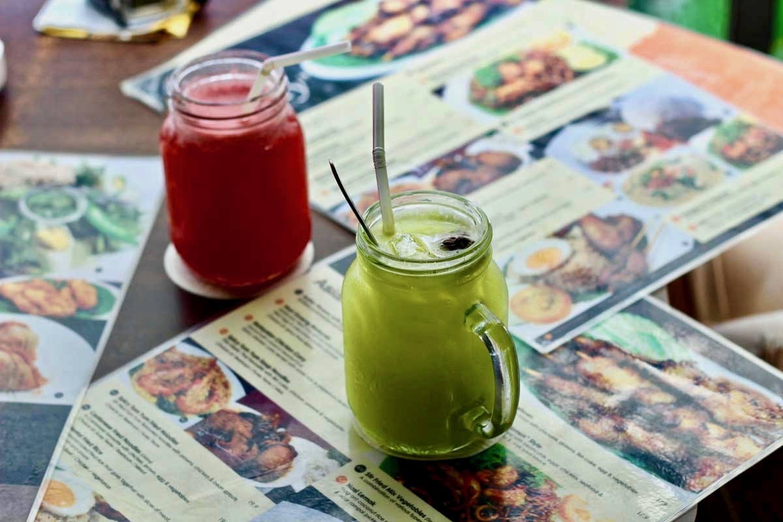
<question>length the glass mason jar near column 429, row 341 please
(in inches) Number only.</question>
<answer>5.1</answer>
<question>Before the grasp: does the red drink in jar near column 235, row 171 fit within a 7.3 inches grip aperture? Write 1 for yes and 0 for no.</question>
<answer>1</answer>
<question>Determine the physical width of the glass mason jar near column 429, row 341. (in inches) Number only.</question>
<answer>3.2</answer>
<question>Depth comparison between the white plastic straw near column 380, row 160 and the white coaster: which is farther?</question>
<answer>white coaster</answer>
